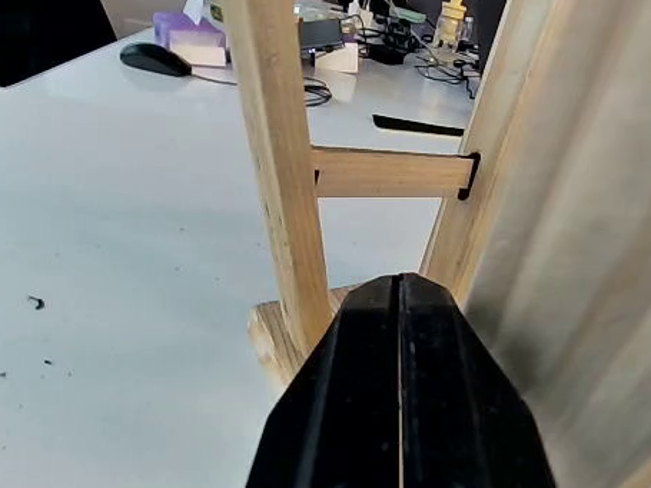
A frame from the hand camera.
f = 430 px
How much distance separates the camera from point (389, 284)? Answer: Roughly 8.3 centimeters from the viewpoint.
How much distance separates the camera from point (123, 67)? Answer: Roughly 73.4 centimeters from the viewpoint.
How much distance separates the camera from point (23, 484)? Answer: Roughly 21.5 centimeters from the viewpoint.
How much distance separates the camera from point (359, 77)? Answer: Roughly 95.0 centimeters from the viewpoint.
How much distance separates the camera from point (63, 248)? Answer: Roughly 35.7 centimeters from the viewpoint.
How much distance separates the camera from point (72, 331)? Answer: Roughly 29.2 centimeters from the viewpoint.
